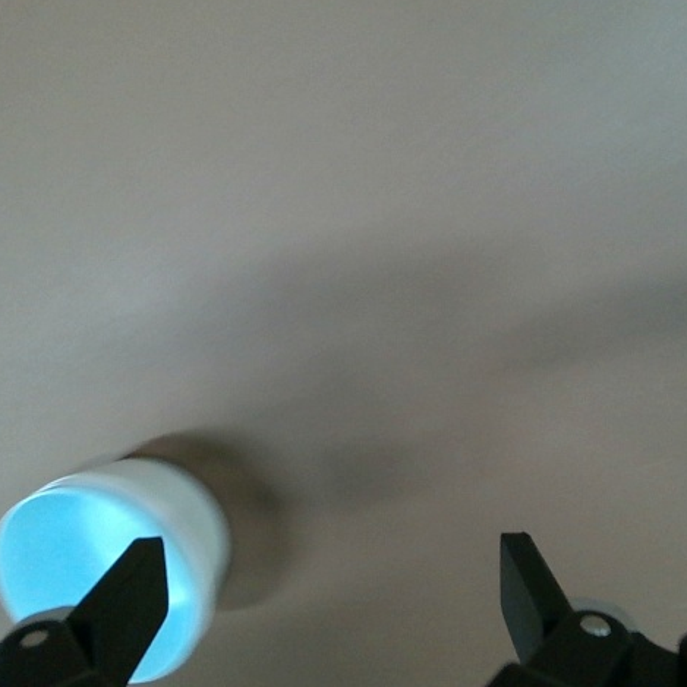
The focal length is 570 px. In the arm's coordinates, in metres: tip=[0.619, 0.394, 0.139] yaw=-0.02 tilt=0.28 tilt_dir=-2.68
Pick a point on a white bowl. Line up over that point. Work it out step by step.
White bowl: at (205, 529)
Spot straight below the gripper: (413, 389)
Error right in the image ≈ -0.111 m
Error up in the image ≈ -0.081 m
Image right, in the arm's axes = (cos(yaw), sin(yaw)) = (cos(-0.02), sin(-0.02)) = (1.000, -0.020)
Image up, in the arm's axes = (-sin(yaw), cos(yaw)) = (0.020, 1.000)
Move = error right × image right + error up × image up = -0.111 × (1.000, -0.020) + (-0.081) × (0.020, 1.000) = (-0.113, -0.079) m
New position = tip + move = (0.619, 0.394) + (-0.113, -0.079) = (0.506, 0.315) m
Distance to move = √((-0.113)² + (-0.079)²) = 0.138 m
Lined up already (within 0.02 m)? 0.138 ≥ 0.02, so no
